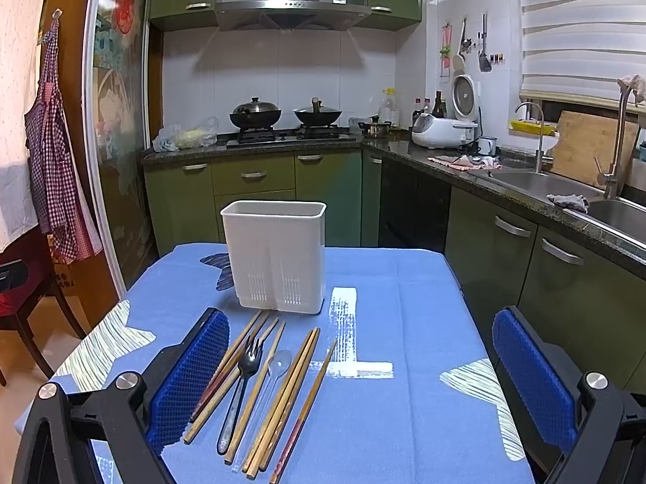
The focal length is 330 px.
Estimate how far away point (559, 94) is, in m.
1.185
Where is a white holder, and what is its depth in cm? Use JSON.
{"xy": [275, 254], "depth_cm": 44.1}
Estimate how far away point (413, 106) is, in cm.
216.2
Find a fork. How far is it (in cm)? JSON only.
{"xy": [241, 382], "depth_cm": 33.2}
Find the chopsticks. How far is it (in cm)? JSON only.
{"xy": [286, 403], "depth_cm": 31.1}
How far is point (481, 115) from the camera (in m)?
1.627
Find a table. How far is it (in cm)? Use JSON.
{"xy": [412, 403], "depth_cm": 32.0}
